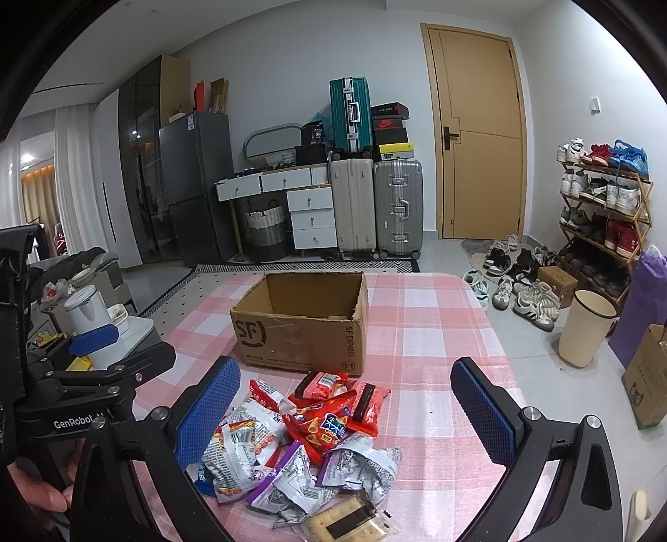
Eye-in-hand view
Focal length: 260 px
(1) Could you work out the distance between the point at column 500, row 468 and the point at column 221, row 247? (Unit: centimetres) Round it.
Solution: 268 centimetres
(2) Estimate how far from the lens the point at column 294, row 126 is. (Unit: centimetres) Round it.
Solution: 214 centimetres
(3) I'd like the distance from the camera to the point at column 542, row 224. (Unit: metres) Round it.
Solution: 2.12 metres
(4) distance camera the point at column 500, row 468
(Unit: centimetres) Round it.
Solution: 21 centimetres
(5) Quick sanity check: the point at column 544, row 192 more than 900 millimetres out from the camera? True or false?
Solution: true
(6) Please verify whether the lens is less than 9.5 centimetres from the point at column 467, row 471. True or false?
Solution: false
